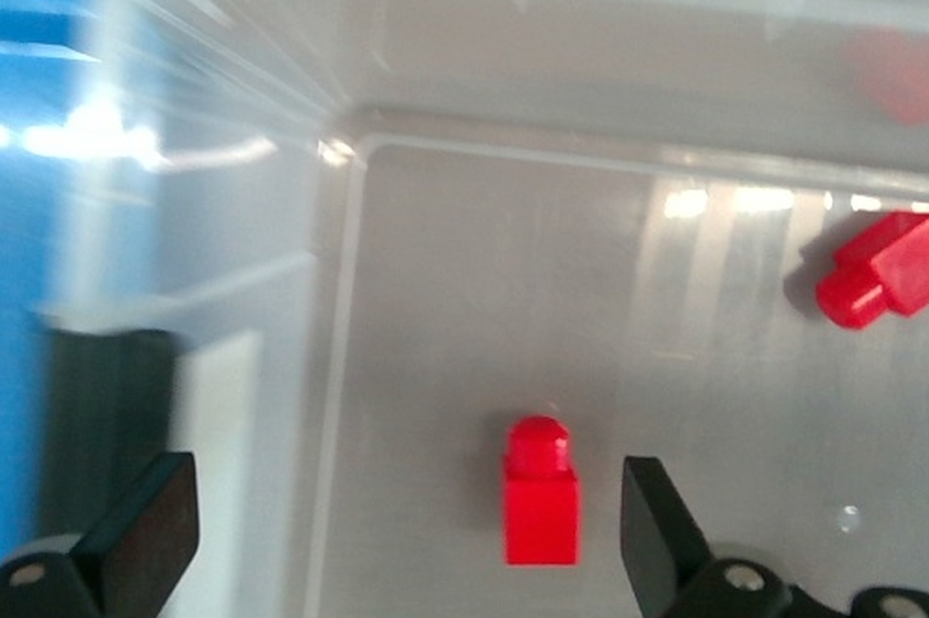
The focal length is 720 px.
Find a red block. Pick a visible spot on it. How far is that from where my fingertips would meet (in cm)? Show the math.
Where the fingertips would meet: pixel (409, 498), depth: about 16.4 cm
Red block: pixel (540, 492), depth: about 30.3 cm
Ahead = object depth - fingertip depth = 30.3 - 16.4 = 13.9 cm
Right of the fingertips: about 4.7 cm
Down from the fingertips: about 5.0 cm
Total distance = sqrt(ahead^2 + right^2 + down^2) = sqrt(13.9^2 + 4.7^2 + 5.0^2) = 15.5 cm
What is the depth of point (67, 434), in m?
0.168
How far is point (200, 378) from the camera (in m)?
0.225
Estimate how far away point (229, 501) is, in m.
0.262
